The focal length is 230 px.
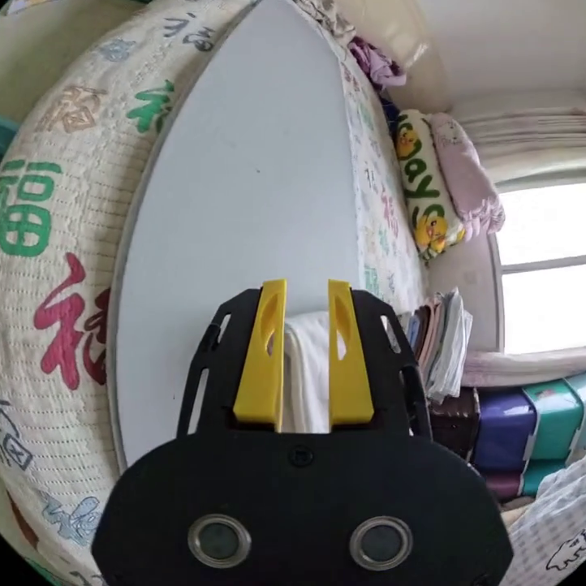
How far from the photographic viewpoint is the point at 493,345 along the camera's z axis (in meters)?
1.137

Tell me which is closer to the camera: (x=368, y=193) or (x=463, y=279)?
(x=368, y=193)

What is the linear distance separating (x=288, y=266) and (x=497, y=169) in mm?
1815

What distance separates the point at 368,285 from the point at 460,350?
43.2 cm

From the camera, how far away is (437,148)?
3.114 ft

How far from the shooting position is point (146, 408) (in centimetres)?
14.7

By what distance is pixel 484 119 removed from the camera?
102.2 centimetres

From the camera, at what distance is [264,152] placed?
266 millimetres

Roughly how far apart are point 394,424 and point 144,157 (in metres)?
0.266

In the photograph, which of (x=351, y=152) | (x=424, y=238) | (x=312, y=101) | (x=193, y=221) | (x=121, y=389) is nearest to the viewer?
(x=121, y=389)

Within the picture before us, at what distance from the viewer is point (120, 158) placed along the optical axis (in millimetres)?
152

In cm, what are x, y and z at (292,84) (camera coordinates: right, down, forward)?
(-0.9, -41.9, 33.9)

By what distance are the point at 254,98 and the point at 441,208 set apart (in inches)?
41.48

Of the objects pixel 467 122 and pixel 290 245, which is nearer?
pixel 290 245

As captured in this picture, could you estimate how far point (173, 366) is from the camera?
0.170 m

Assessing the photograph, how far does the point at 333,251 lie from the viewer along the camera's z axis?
1.239 ft

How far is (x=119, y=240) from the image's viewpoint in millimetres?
157

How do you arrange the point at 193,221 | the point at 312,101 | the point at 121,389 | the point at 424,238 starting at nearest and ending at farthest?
the point at 121,389, the point at 193,221, the point at 312,101, the point at 424,238

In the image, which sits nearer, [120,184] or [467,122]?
[120,184]

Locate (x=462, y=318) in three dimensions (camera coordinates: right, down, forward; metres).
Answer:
(0.558, 0.094, 0.625)

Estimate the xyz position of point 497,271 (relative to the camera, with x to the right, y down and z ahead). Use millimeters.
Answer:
(1426, -128, 1190)

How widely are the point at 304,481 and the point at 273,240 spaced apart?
0.250m

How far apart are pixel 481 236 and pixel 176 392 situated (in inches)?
72.75
